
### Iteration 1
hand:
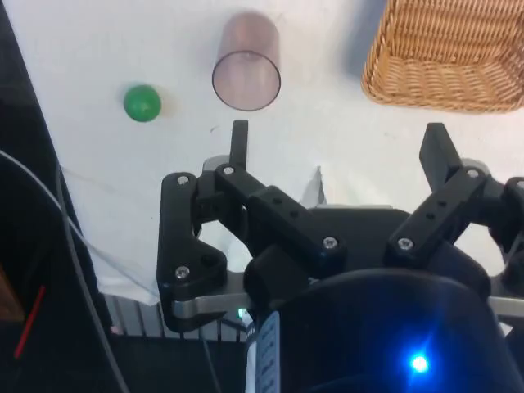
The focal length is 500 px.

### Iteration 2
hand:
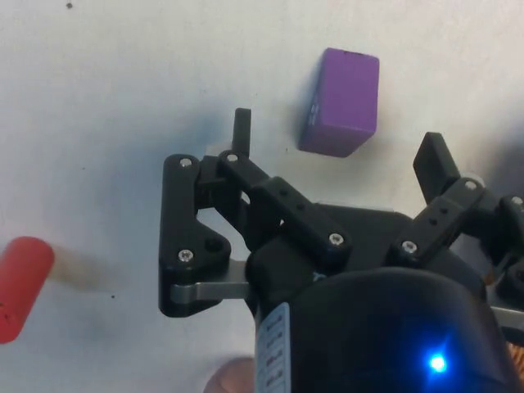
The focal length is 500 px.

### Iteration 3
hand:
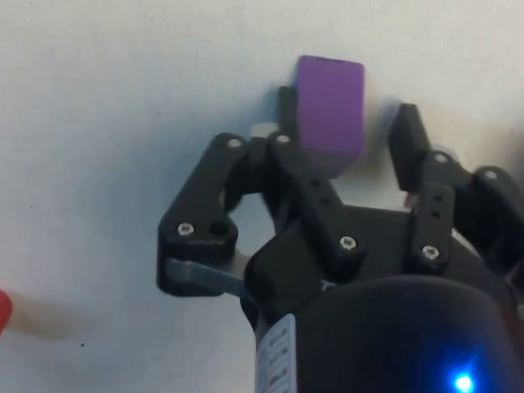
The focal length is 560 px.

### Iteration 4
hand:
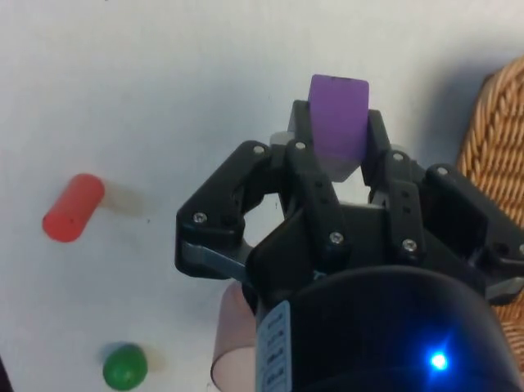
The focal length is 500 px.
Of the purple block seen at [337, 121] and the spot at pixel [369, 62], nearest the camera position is the purple block seen at [337, 121].
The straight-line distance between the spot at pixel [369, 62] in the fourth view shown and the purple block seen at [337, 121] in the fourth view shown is 17 cm.
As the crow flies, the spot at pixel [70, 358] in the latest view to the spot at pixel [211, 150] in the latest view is 30 cm.
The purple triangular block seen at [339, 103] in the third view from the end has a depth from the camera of 25 cm.
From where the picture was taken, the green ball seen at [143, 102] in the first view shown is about 60 cm away.
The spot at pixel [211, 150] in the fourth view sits 40 cm from the camera.
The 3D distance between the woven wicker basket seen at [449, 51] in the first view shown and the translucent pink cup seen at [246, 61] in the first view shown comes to 24 cm.
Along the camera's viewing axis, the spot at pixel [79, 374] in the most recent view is 55 cm out.
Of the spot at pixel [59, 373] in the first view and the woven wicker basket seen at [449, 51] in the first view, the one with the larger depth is the spot at pixel [59, 373] in the first view.
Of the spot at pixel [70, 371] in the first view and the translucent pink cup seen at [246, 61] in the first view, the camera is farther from the spot at pixel [70, 371] in the first view.
